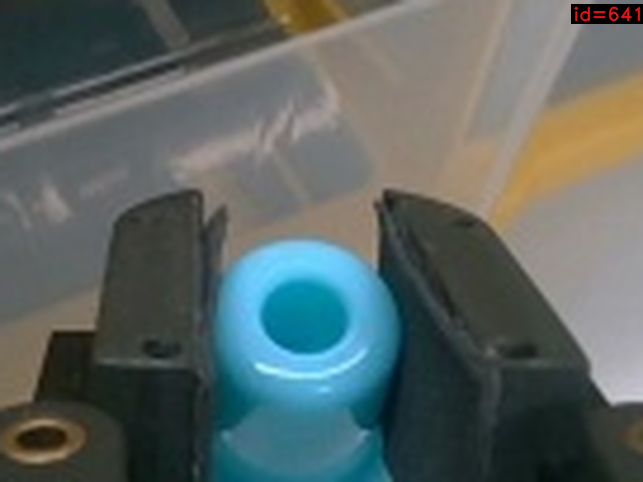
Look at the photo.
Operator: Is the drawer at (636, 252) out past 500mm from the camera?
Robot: Nope.
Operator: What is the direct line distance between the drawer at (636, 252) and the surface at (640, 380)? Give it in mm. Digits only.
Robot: 33
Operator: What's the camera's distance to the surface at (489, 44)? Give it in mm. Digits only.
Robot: 150
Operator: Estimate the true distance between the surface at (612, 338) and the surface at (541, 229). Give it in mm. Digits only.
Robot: 29
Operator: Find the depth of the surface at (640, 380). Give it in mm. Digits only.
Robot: 221
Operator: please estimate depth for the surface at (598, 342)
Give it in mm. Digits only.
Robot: 225
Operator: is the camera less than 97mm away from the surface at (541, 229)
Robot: Nope.
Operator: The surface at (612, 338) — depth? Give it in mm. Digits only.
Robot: 226
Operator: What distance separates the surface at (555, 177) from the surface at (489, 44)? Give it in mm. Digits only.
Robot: 87
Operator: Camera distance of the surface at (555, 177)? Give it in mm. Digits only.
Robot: 232
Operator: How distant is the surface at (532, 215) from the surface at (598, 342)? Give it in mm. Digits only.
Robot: 34
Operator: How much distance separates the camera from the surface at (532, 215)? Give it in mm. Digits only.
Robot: 242
